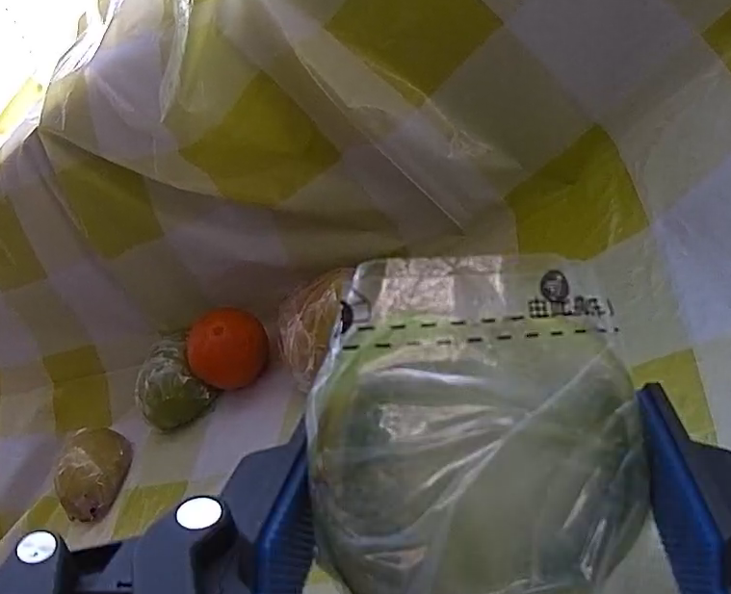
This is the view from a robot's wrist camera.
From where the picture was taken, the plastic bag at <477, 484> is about 8.9 cm away.
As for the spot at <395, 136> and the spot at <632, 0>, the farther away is the spot at <395, 136>.
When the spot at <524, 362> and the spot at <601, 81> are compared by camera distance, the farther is the spot at <601, 81>.
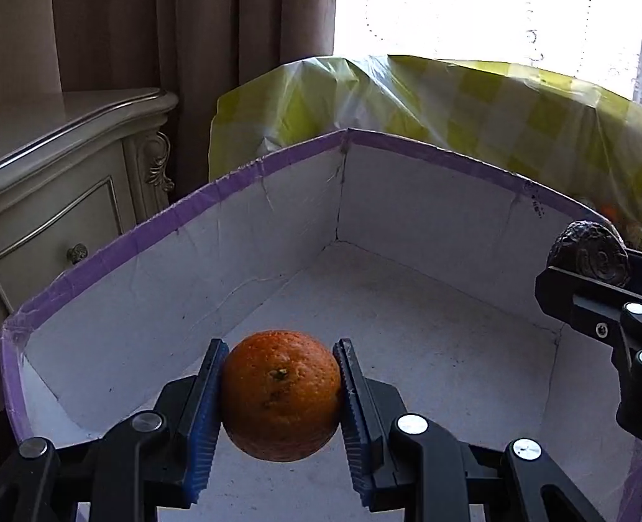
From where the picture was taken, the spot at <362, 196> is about 34.8 cm away.
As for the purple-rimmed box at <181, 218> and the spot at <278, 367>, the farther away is the purple-rimmed box at <181, 218>.
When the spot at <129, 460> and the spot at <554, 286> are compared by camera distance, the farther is the spot at <554, 286>.
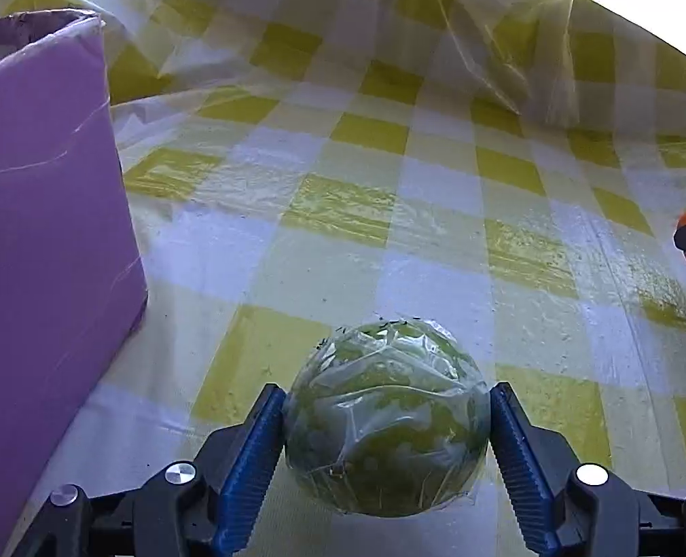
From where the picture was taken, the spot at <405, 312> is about 18.8 cm away.
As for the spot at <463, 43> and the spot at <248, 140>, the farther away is the spot at <463, 43>.
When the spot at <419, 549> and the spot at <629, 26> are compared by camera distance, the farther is the spot at <629, 26>.
